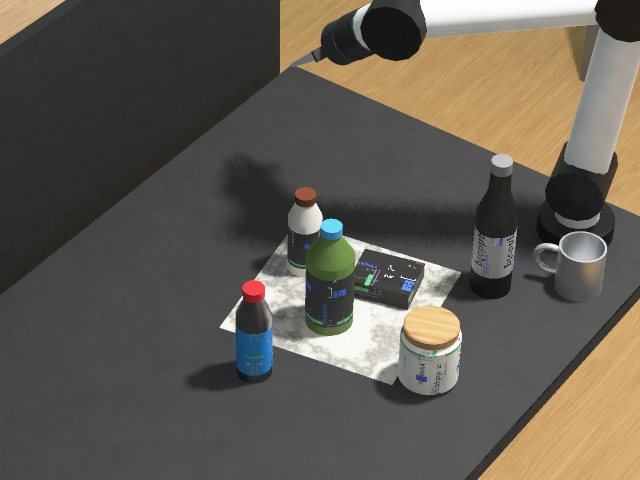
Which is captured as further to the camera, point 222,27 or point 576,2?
point 222,27

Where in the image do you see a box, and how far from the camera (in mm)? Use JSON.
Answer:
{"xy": [387, 278], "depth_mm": 2919}

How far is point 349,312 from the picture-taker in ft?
9.375

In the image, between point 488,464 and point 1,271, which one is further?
point 1,271

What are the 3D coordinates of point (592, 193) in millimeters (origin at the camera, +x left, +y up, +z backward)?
(-393, 67, -2932)

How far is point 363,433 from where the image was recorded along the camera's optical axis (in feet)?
8.937

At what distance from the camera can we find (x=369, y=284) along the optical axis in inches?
114.50

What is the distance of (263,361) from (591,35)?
2.063 metres

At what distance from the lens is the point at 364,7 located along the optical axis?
282.9 centimetres

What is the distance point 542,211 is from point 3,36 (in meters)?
1.616

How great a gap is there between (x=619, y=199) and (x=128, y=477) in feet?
6.496

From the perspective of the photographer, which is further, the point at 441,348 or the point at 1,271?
the point at 1,271

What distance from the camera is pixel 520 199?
10.190ft

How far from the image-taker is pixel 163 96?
3.136 m

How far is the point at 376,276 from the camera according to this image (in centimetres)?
292.2

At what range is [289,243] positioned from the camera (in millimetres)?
2937

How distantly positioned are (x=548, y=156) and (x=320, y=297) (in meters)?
1.758

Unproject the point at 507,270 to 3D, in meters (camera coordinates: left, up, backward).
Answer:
(-0.268, -0.044, -2.906)

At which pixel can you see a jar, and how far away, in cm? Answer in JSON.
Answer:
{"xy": [429, 350], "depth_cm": 272.5}
